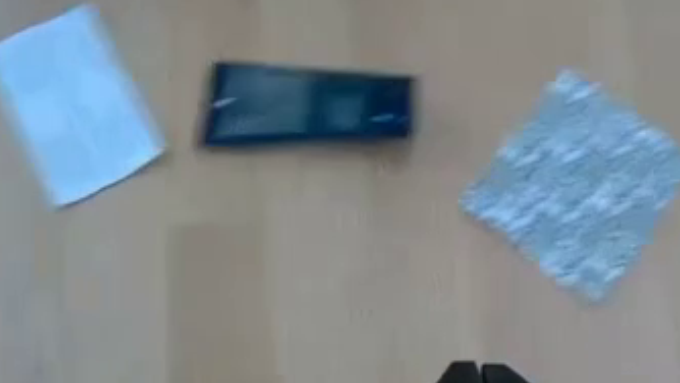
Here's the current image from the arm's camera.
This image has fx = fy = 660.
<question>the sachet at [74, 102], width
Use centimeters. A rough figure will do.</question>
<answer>6 centimeters</answer>
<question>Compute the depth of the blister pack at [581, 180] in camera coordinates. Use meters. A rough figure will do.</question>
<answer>0.32 meters</answer>
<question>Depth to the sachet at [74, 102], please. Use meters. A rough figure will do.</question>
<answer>0.31 meters</answer>
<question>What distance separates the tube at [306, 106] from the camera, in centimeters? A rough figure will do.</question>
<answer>30 centimeters</answer>
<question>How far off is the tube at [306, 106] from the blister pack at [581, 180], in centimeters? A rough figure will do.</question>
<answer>14 centimeters</answer>
